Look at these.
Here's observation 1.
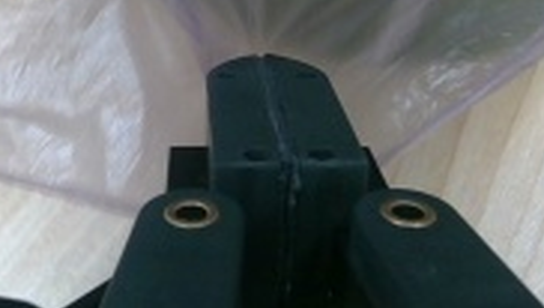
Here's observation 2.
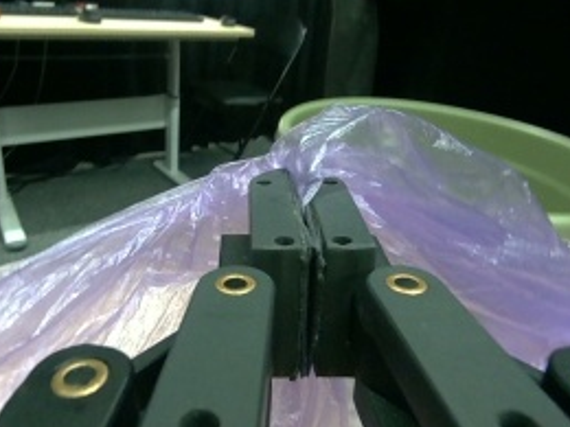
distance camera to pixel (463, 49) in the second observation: 1386 millimetres.
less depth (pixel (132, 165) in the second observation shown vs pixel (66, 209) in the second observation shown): Pixel (66, 209) in the second observation shown.
